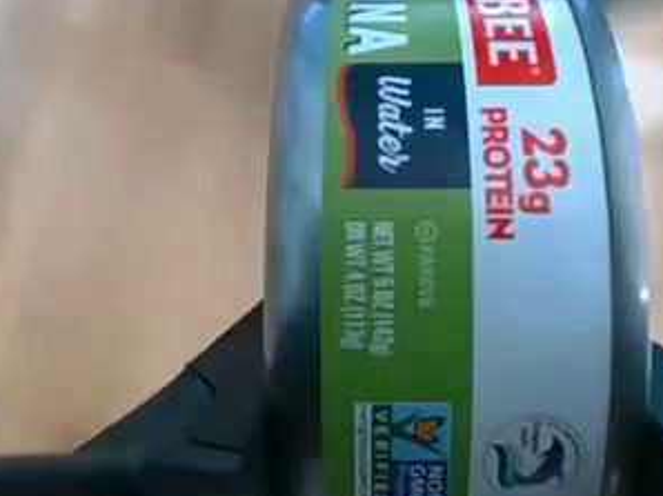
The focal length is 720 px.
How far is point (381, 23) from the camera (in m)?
0.075
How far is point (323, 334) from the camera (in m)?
0.064
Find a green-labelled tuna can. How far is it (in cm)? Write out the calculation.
Position in the image: (463, 230)
Edges: (268, 279), (644, 268)
Span in the image = √((644 − 268)² + (279 − 268)²) = 376 px
Physical span ≈ 3.4 cm
Distance from the camera = focal length × physical span ÷ span in the image = 720 × 3.4 ÷ 376 = 6.5 cm
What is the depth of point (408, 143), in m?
0.067
